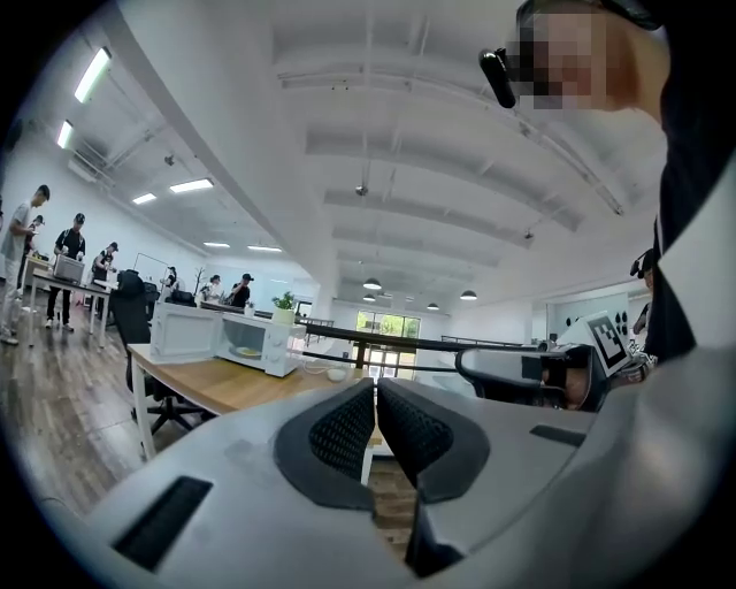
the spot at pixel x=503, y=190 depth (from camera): 2186 mm
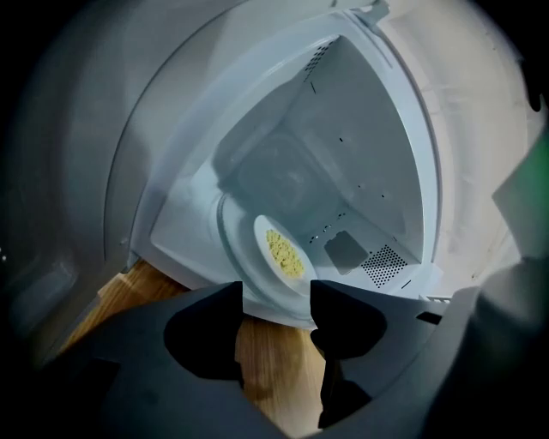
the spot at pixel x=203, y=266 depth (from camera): 96 mm
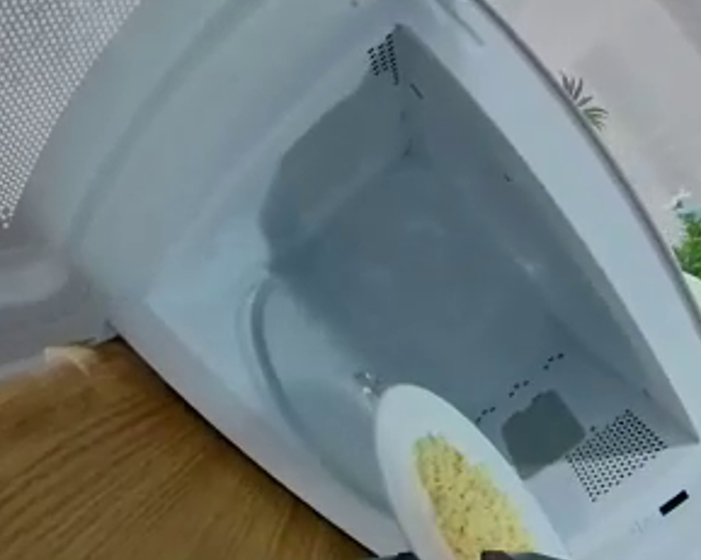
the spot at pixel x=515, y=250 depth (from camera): 367 mm
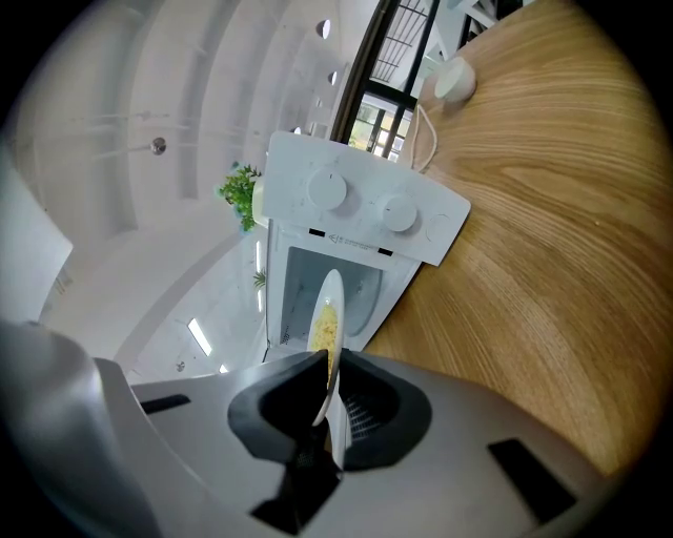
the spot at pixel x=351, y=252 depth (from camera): 228 mm
